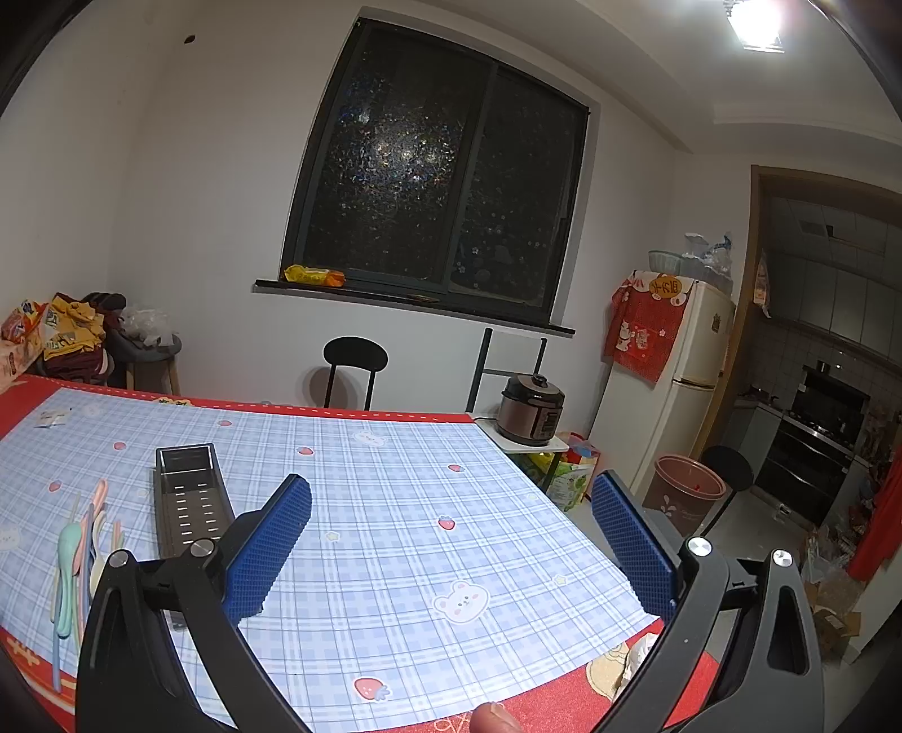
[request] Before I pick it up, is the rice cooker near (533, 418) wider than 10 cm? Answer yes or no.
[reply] yes
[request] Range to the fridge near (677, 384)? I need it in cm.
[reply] 141.8 cm
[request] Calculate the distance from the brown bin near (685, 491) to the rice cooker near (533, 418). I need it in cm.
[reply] 76.3 cm
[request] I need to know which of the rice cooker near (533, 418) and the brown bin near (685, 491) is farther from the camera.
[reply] the rice cooker
